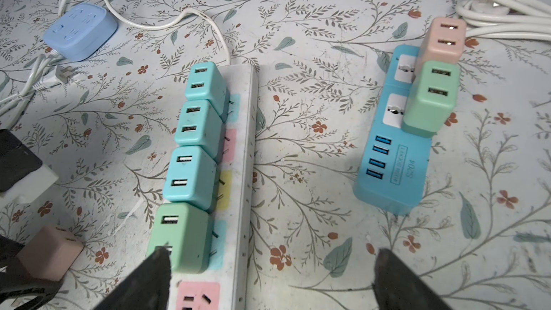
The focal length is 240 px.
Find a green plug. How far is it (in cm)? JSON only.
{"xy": [180, 237], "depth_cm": 16.0}
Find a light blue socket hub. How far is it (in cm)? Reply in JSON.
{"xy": [82, 30], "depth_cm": 39.2}
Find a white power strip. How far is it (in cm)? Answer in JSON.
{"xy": [245, 175], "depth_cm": 22.4}
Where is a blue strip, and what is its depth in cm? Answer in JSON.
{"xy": [393, 167], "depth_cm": 19.9}
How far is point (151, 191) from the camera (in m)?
0.27
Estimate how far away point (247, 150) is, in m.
0.24
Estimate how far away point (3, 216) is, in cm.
28.4
